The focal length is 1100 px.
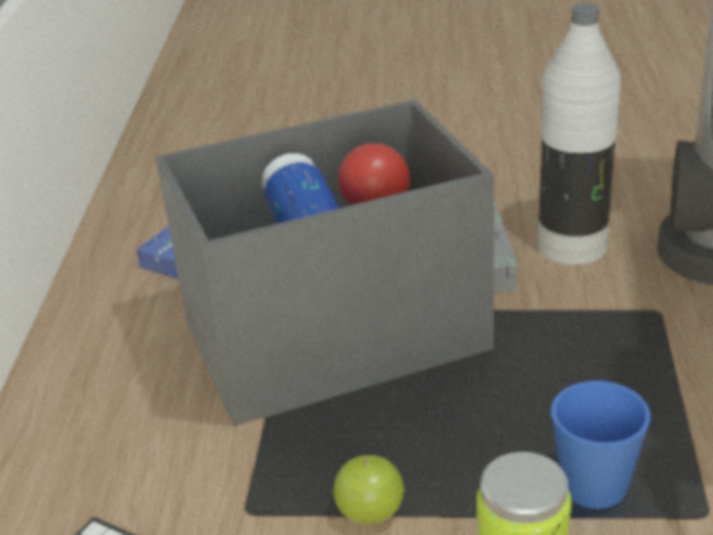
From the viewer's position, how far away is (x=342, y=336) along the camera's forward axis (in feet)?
3.725

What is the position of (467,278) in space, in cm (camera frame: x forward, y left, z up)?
(115.7, -11.7, -1.1)

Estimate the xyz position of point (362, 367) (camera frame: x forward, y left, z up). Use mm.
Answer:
(1166, -6, -106)

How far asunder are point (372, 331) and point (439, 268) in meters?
0.096

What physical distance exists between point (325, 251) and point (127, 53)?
0.856 metres

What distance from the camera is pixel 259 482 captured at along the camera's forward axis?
1.071 metres

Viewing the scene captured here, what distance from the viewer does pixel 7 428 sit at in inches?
45.94

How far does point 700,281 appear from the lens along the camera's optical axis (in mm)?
1298

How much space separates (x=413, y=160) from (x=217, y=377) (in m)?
0.345

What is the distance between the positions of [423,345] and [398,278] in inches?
3.87

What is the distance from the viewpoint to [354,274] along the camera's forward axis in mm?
1101

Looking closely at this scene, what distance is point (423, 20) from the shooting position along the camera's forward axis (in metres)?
2.062

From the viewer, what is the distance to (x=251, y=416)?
114.6 cm

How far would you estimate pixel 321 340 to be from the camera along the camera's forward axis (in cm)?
112.8
